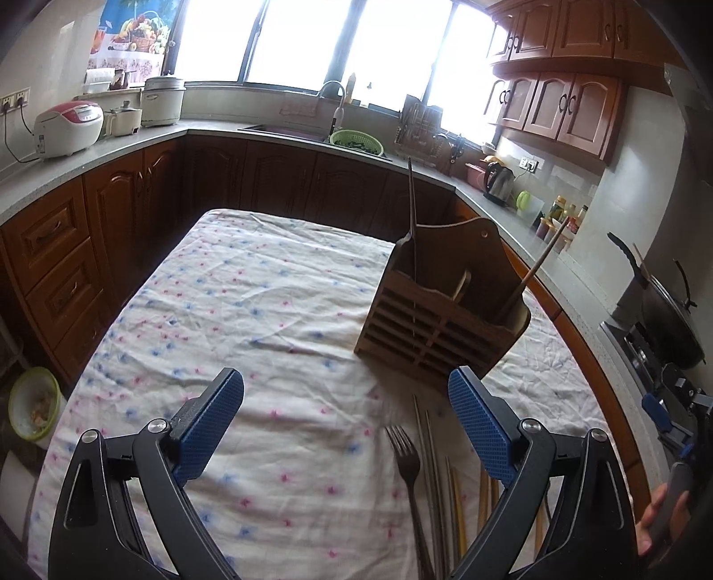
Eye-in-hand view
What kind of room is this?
It is a kitchen with wooden cabinets and a long counter.
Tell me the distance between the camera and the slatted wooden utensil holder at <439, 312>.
24.3 centimetres
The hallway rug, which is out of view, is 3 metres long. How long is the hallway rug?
The hallway rug is 3 metres long.
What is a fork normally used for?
A fork is normally used for picking up and eating food.
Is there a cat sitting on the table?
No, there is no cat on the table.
